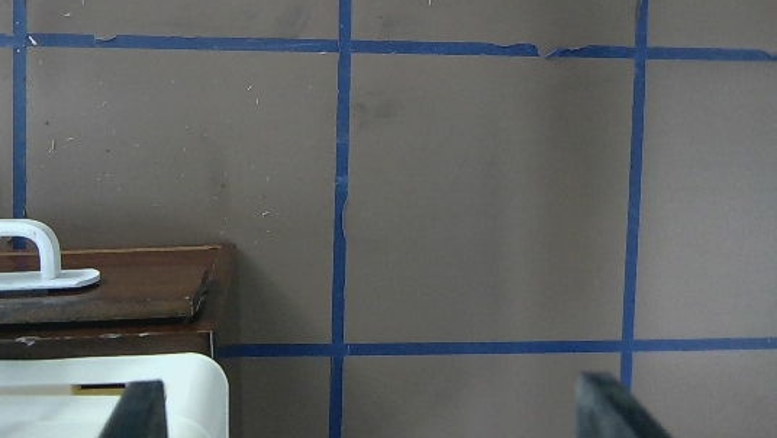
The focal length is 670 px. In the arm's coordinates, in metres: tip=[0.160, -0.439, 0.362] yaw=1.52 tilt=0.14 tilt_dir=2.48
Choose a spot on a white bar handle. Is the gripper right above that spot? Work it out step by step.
White bar handle: at (28, 228)
Spot straight below the gripper: (298, 229)
Offset right in the picture: about -0.161 m
Offset up in the picture: about 0.020 m
Picture right, in the arm's axes = (cos(yaw), sin(yaw)) = (cos(1.52), sin(1.52)) = (0.051, 0.999)
Picture up, in the arm's axes = (-sin(yaw), cos(yaw)) = (-0.999, 0.051)
Move = offset right * picture right + offset up * picture up = -0.161 * (0.051, 0.999) + 0.020 * (-0.999, 0.051) = (-0.028, -0.160) m
Target = tip + move = (0.160, -0.439) + (-0.028, -0.160) = (0.132, -0.599) m
Length of the move = sqrt((-0.028)^2 + (-0.160)^2) = 0.162 m
Lined up (within 0.02 m)? 0.162 >= 0.02, so no
